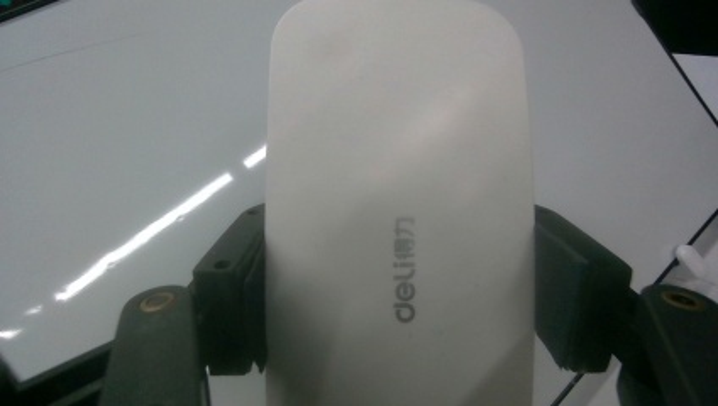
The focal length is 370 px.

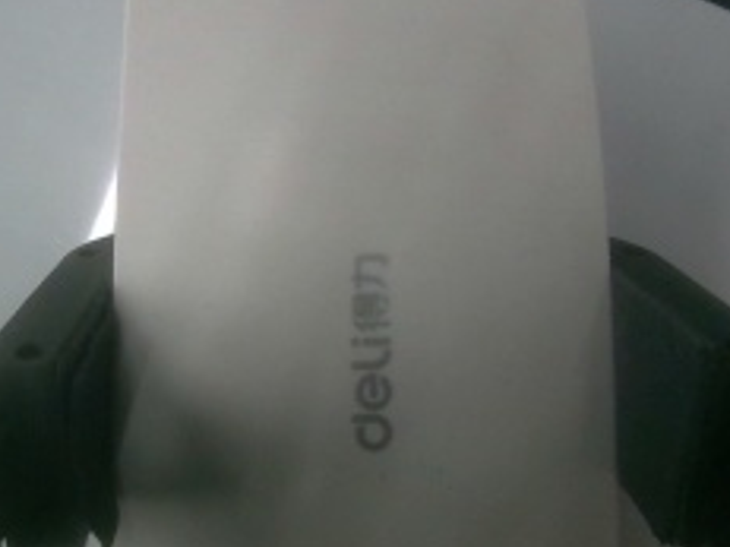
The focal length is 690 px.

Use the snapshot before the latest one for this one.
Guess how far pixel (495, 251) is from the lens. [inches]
3.2in
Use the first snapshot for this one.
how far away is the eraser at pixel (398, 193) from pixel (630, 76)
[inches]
10.0in
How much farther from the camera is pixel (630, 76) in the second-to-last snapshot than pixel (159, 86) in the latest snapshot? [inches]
6.4in
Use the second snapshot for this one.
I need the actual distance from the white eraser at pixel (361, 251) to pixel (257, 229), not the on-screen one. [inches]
0.5in
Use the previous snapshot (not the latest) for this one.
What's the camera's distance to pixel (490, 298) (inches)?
3.2in
